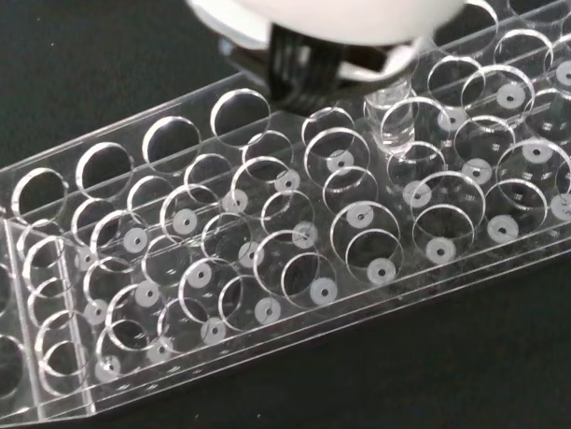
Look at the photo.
How far is point [492, 170] from the rack at [266, 262]? Report lengths in metres.
0.096 m

Point [414, 307] from point [137, 64], distance? Report lengths in metres.
0.173 m

Estimate the real-world distance between point [499, 183] and point [349, 353]. Report lengths in metres.
0.088 m

I want to know how far the rack at [266, 262] is from the camera. Report lengths in metres.
0.234 m

For this image, determine the depth of point [499, 183]. Report lengths in metres.
0.222 m

From where this photo was taken, how far away is point [492, 170]? Report lengths in metres.
0.224 m

